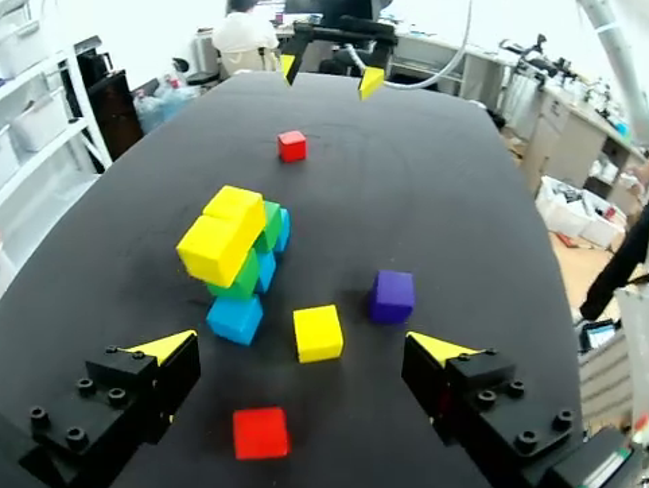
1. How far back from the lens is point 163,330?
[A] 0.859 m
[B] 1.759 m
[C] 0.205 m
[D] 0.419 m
[C]
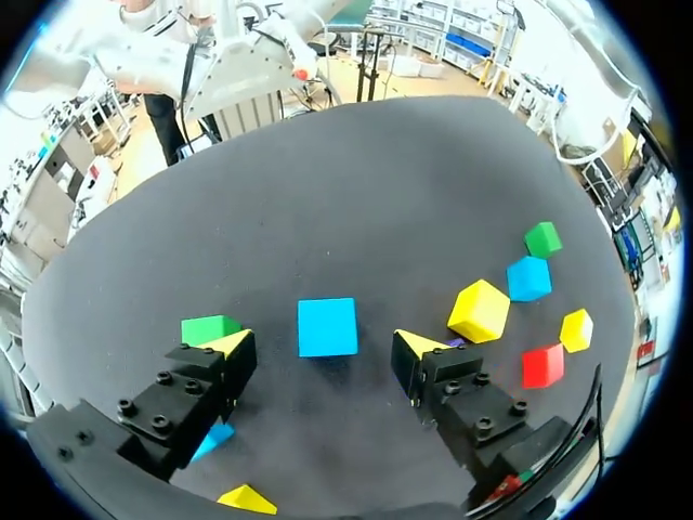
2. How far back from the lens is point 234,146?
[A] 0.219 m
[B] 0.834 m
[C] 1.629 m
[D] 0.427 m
[A]
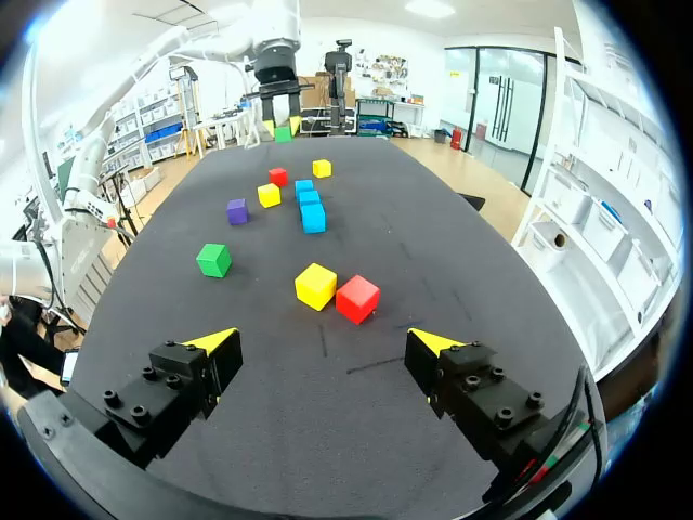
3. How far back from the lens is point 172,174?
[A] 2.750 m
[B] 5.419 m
[A]
